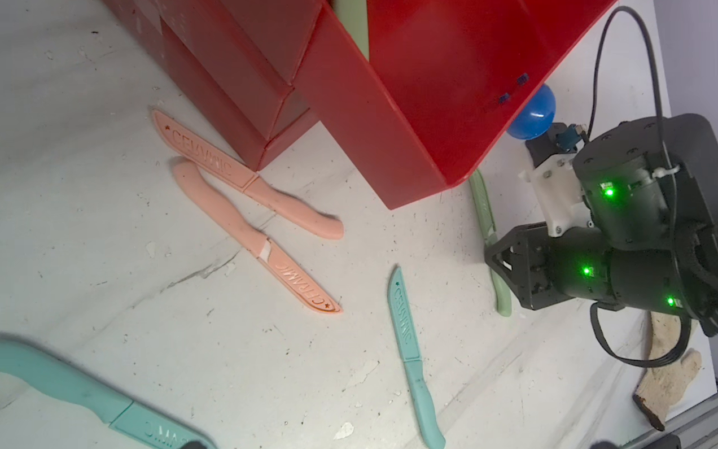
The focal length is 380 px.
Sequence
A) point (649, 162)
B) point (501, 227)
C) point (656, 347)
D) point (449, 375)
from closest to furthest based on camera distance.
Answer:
point (649, 162), point (449, 375), point (501, 227), point (656, 347)

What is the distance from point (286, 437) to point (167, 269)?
0.157 metres

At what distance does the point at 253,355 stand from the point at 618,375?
0.465 meters

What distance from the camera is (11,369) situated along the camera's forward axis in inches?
10.40

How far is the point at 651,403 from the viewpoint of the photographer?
46.5 cm

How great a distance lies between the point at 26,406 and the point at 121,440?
0.058 meters

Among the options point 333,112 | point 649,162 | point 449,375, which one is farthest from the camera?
point 449,375

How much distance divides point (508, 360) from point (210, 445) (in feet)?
0.980

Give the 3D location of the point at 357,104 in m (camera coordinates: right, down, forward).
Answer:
(0.001, -0.047, 0.164)

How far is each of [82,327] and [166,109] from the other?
161 mm

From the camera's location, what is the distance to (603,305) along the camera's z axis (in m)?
0.294

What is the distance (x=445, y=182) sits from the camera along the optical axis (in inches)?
6.03

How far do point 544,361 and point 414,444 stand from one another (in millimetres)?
187

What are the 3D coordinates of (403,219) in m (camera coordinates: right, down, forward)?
(0.047, -0.004, 0.383)

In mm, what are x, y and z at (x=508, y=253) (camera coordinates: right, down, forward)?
(146, 27, 354)

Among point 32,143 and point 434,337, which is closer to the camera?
point 32,143

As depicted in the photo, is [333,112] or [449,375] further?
[449,375]

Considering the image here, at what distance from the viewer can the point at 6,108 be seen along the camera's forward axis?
0.292 meters

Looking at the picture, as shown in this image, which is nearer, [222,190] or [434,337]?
[222,190]

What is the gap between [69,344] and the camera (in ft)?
0.915

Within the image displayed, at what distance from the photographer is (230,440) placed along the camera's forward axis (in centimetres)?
29.9

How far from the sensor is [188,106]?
0.331m

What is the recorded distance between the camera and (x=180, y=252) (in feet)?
1.021
